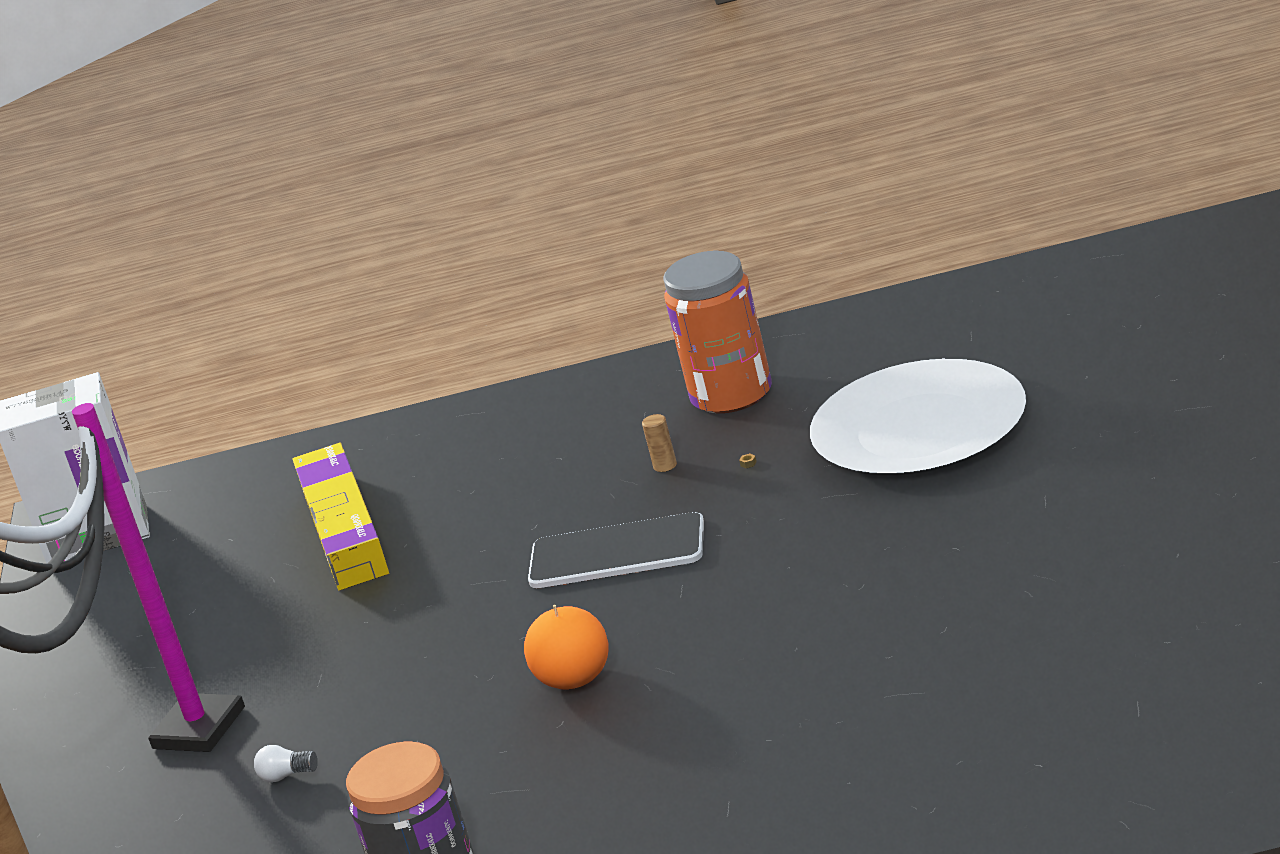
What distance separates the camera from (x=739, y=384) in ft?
8.815

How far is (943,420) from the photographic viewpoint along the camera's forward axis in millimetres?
2599

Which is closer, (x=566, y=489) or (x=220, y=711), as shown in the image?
(x=220, y=711)

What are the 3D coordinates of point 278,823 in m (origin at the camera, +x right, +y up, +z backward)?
(-0.284, -0.311, -2.298)

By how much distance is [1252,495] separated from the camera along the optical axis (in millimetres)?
2392

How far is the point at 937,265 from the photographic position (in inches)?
170.19

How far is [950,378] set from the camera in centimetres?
264.8

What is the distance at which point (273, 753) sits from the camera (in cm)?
233.5

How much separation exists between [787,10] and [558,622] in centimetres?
313.4

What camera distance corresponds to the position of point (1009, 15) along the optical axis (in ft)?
16.644

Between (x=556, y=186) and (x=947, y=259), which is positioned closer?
(x=947, y=259)

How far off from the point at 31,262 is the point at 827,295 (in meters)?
1.548

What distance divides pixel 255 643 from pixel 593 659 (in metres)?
0.357

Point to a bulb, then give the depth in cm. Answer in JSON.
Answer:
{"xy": [282, 762], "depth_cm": 233.2}

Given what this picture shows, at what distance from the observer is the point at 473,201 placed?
4.899m

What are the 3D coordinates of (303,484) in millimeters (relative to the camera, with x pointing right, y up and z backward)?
(-309, -53, -2687)

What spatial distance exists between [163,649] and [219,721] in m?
0.079

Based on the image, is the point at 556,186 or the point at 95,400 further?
the point at 556,186
